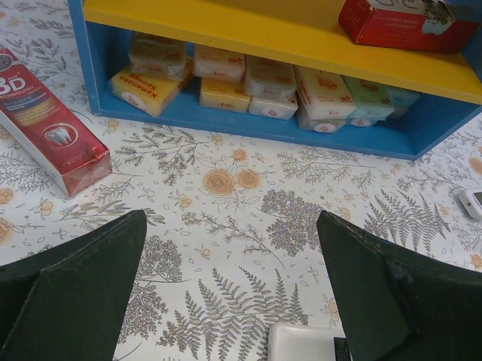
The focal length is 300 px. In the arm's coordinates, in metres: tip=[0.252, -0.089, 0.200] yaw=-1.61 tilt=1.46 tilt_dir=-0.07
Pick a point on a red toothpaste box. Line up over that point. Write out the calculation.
Red toothpaste box: at (47, 129)
Spot straight below the gripper: (181, 296)
Gap right in the picture ≈ -0.162 m
Gap up in the picture ≈ 0.148 m
Picture right, in the arm's axes = (cos(yaw), sin(yaw)) = (cos(-1.61), sin(-1.61)) = (-0.039, -0.999)
Picture up, in the arm's axes = (-sin(yaw), cos(yaw)) = (0.999, -0.039)
Move = gap right * picture right + gap up * picture up = -0.162 * (-0.039, -0.999) + 0.148 * (0.999, -0.039) = (0.154, 0.156) m
Target = tip + move = (0.252, -0.089) + (0.154, 0.156) = (0.406, 0.067) m
Distance to move = sqrt(0.154^2 + 0.156^2) = 0.219 m
Lined up to begin with (within 0.02 m)? 0.219 >= 0.02, so no
